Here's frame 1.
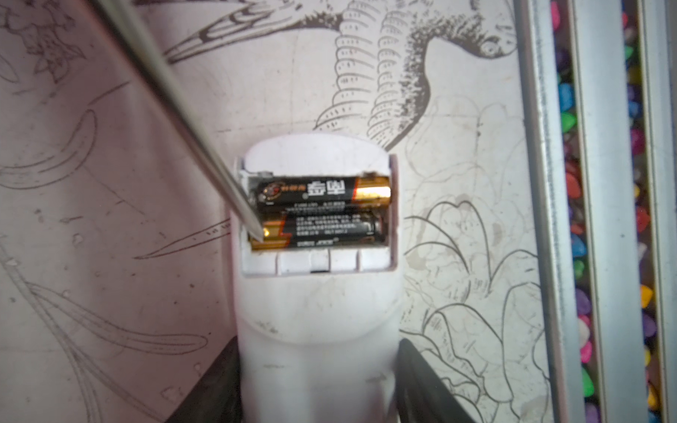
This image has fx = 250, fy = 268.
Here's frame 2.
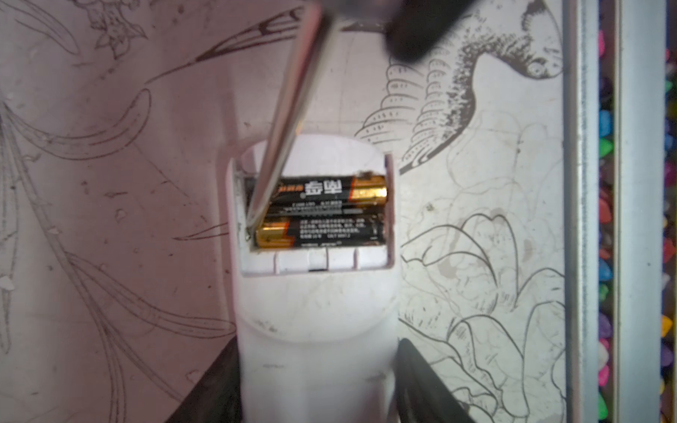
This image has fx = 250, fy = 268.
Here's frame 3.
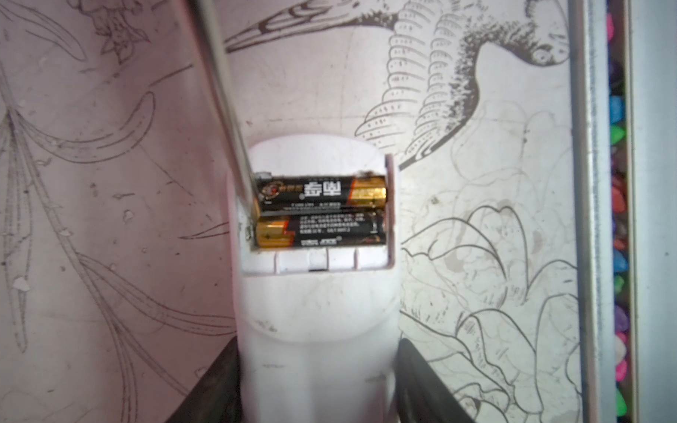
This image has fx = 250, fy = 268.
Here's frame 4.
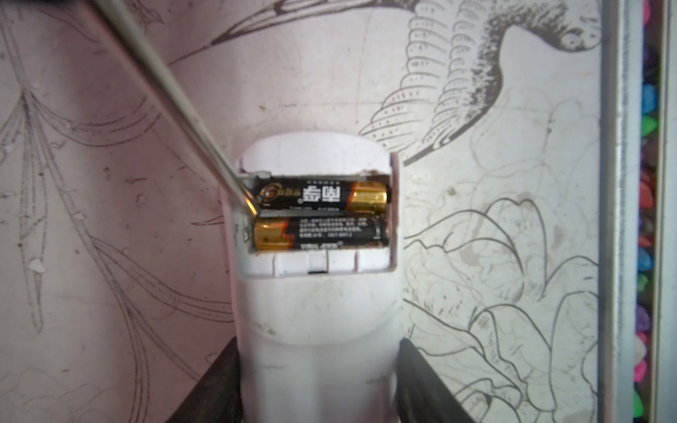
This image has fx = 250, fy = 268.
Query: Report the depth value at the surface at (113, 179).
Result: 8.7 centimeters
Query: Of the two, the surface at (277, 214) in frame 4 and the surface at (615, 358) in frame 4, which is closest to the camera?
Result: the surface at (277, 214) in frame 4
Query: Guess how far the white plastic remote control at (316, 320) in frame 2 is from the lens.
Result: 7.9 centimeters
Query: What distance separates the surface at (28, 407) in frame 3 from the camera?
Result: 8.8 centimeters
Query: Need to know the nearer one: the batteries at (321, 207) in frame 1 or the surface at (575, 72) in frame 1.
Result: the batteries at (321, 207) in frame 1
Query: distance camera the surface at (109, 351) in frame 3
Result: 9.0 centimeters
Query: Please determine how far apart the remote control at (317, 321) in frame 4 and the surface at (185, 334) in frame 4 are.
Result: 5.7 centimeters
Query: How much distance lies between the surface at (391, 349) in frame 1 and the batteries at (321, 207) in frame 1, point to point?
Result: 5.1 centimeters
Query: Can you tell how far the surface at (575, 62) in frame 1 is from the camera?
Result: 10.7 centimeters
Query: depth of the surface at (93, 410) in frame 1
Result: 8.8 centimeters
